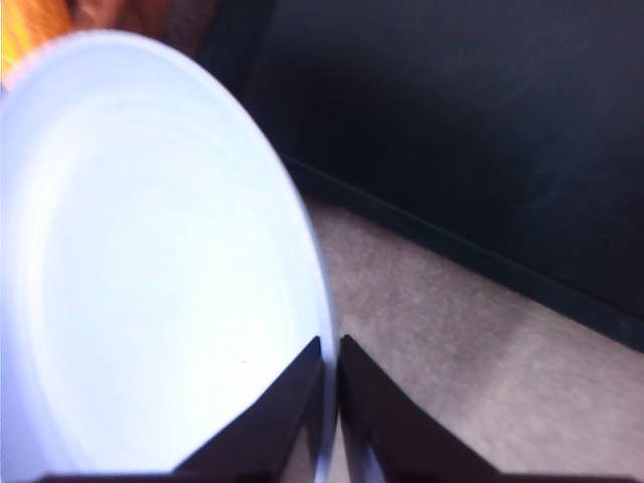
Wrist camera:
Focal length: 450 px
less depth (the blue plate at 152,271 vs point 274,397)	point 274,397
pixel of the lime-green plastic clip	no lime-green plastic clip in this image
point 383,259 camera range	21 centimetres
